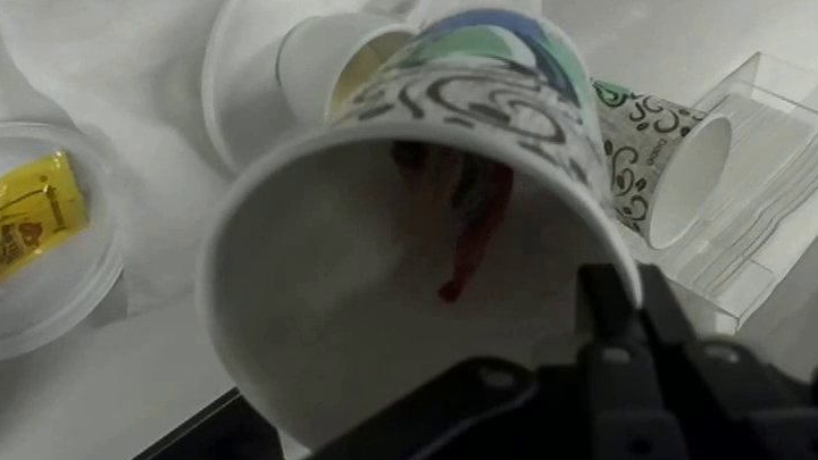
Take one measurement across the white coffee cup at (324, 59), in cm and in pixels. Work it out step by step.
True size ≈ 5.0 cm
Edges: (285, 98), (372, 13)
Size in the image = √((372 − 285)² + (98 − 13)²) = 122 px
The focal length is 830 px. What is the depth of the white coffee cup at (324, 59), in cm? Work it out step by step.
Distance = focal length × true size ÷ size in the image = 830 × 5.0 ÷ 122 = 34.0 cm
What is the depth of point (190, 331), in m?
0.398
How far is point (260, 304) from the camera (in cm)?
18.0
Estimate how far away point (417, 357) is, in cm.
20.3
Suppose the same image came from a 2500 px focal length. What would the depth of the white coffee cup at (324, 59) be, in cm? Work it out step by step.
Distance = focal length × true size ÷ size in the image = 2500 × 5.0 ÷ 122 = 102.5 cm
